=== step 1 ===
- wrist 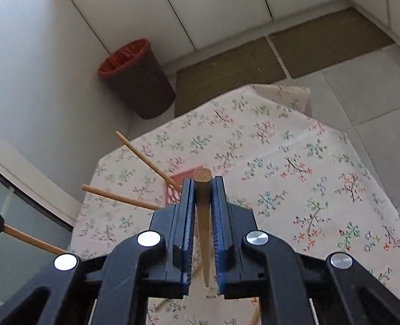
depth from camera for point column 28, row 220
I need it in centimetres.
52.5
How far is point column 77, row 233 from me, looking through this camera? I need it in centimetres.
60.0
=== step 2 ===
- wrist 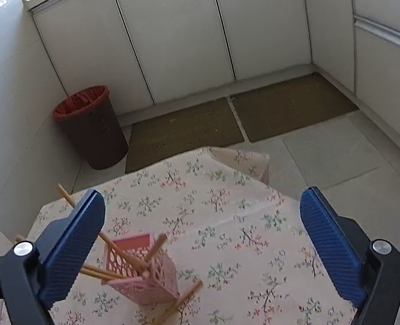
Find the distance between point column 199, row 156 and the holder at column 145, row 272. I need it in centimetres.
32.5
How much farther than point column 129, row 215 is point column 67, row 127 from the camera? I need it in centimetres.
45.1
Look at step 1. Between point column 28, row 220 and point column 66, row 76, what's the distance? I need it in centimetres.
61.0
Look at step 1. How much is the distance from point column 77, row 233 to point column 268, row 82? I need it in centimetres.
85.8
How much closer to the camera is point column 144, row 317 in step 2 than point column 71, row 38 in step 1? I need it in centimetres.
59.5
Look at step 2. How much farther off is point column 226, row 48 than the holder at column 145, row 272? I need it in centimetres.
79.3
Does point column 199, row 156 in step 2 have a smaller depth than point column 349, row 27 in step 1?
yes
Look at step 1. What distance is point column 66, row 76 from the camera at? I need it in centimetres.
90.4
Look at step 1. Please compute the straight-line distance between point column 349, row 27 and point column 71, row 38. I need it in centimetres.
124.0
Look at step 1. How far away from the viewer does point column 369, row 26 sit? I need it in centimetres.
91.3
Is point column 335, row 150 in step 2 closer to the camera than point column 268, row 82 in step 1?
yes
